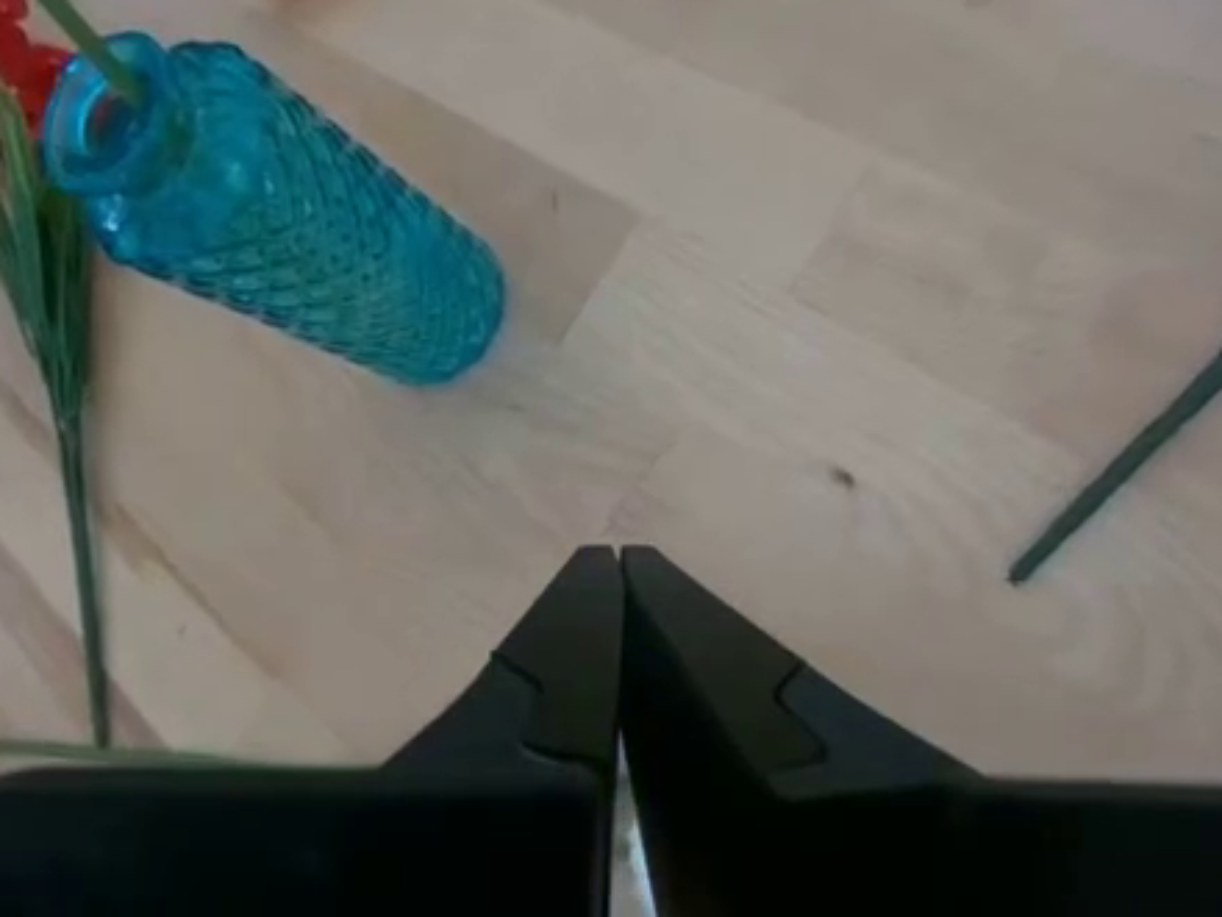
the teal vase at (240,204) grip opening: 0.048m.
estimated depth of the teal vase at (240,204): 0.187m.
